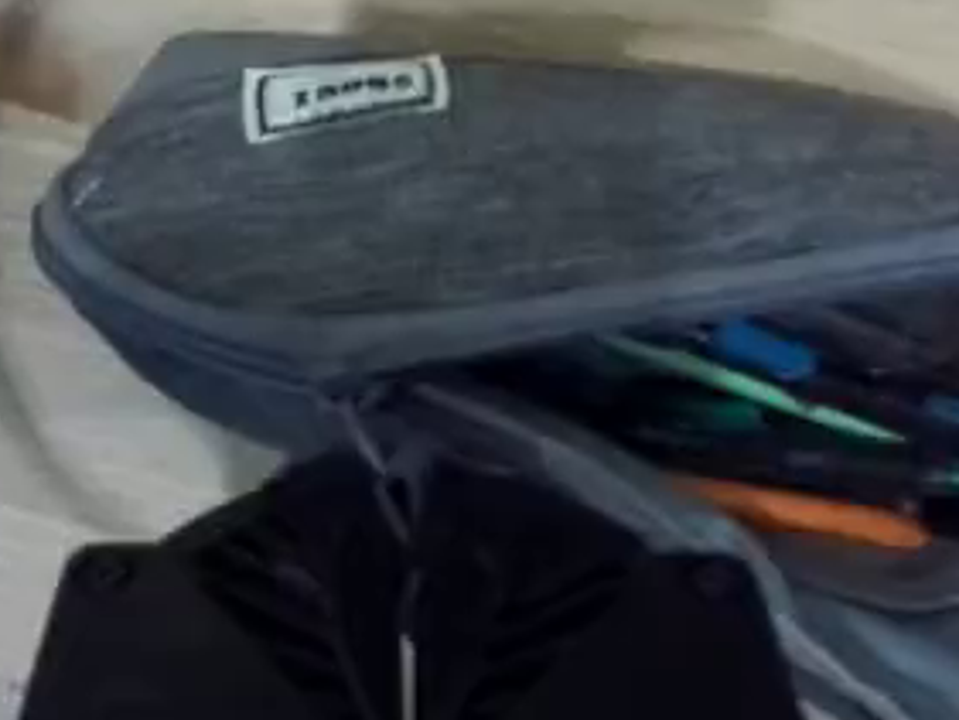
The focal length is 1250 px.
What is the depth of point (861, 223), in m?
0.18
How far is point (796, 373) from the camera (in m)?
0.26
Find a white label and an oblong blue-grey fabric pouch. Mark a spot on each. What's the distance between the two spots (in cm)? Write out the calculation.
White label: at (305, 97), depth ≈ 22.6 cm
Oblong blue-grey fabric pouch: at (342, 216), depth ≈ 21.6 cm
Offset in the image plane ≈ 2.4 cm
Depth offset = 22.6 − 21.6 = 1.0 cm
Total distance = √(offset in the image plane² + depth offset²) = √(2.4² + 1.0²) = 2.6 cm
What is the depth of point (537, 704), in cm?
11.9
